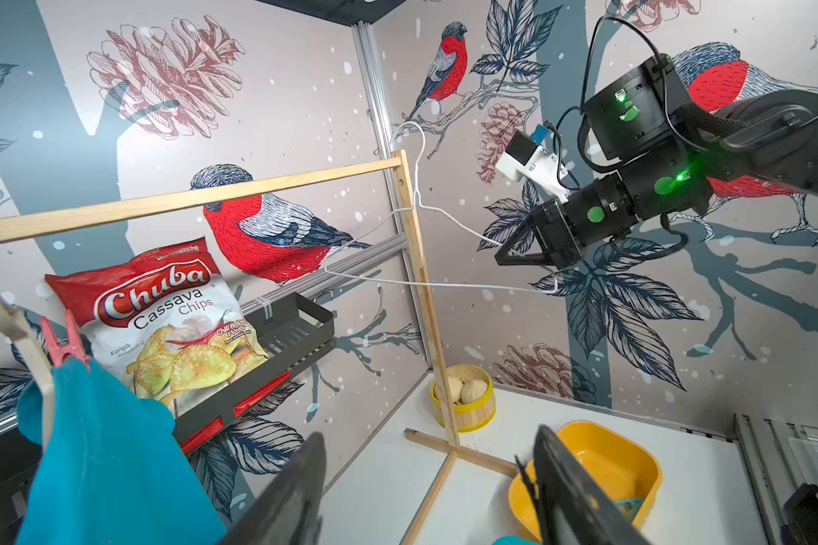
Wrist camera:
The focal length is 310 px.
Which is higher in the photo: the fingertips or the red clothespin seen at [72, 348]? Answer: the red clothespin seen at [72, 348]
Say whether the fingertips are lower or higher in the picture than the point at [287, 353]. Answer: lower
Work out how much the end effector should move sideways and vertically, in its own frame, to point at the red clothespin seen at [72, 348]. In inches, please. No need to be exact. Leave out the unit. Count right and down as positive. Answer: (-12, 3)
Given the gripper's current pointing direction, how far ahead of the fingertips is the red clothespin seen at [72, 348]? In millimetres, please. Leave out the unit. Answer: 141
